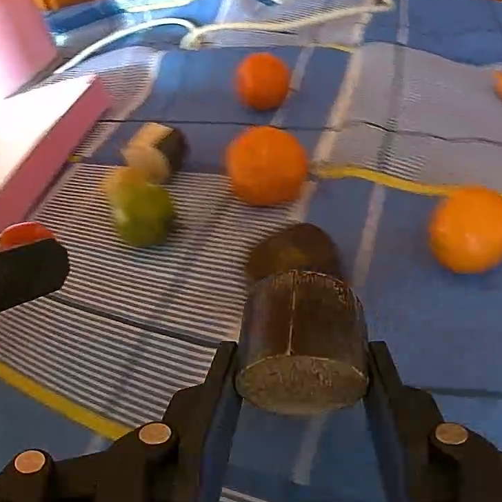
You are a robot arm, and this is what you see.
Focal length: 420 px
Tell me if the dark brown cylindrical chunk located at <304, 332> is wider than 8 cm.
no
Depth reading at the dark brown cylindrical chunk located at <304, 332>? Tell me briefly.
Its depth is about 10.0 cm.
